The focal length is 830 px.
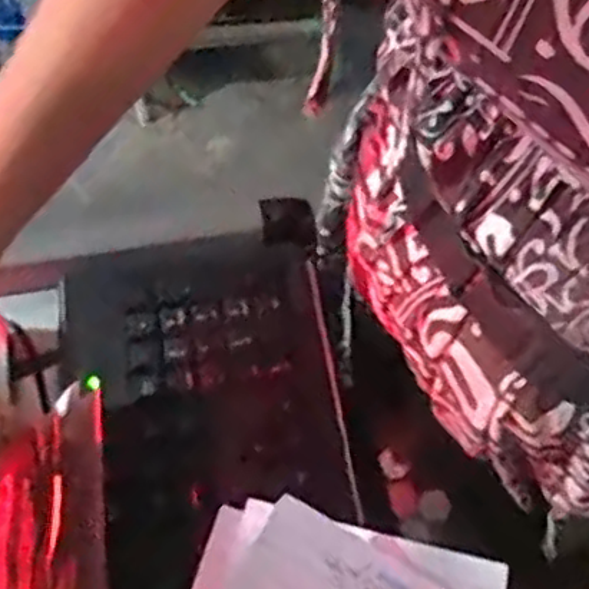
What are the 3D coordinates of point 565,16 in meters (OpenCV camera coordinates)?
(0.082, -0.083, 0.240)

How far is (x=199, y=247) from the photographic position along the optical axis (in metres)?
0.537

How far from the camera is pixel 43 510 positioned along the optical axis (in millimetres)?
433

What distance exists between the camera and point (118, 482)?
0.477m

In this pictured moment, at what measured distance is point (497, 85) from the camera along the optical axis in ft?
0.914

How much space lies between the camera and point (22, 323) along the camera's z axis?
54.1 cm

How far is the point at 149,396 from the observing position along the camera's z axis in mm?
498

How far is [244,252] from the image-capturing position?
0.539 m

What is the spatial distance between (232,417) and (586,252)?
0.236 m

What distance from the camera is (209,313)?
519mm

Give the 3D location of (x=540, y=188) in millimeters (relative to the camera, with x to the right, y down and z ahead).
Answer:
(100, -44, 336)

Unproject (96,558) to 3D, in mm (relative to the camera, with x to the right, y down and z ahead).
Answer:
(-96, 125, 436)

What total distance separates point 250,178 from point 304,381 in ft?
4.047

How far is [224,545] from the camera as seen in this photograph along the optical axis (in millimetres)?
341
